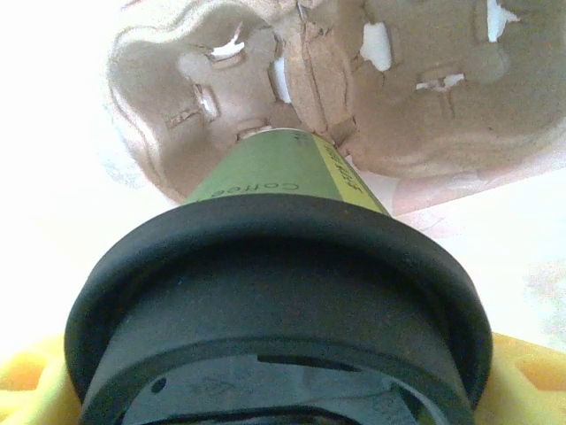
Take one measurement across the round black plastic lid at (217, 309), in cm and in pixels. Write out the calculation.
Physical size ~ 7.4 cm
Opposite edges: (72, 309), (483, 309)
Size in the image = 483 - 72 = 411 px
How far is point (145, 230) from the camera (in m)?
0.06
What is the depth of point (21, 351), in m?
0.07
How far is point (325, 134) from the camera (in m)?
0.16
